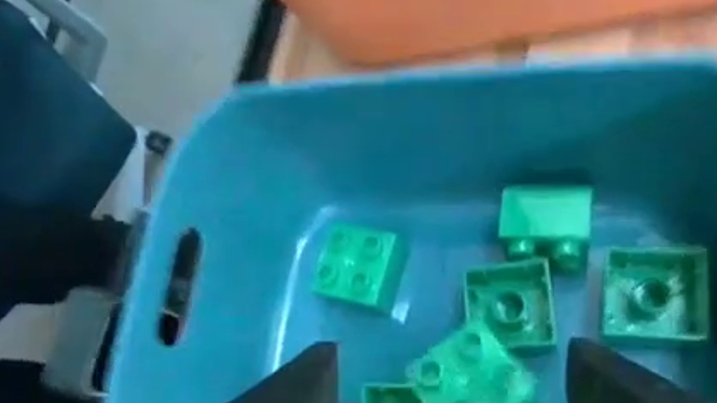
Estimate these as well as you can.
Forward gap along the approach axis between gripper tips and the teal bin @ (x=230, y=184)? ~12.6 centimeters
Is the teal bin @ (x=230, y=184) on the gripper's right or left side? left
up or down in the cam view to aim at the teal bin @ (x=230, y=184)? up
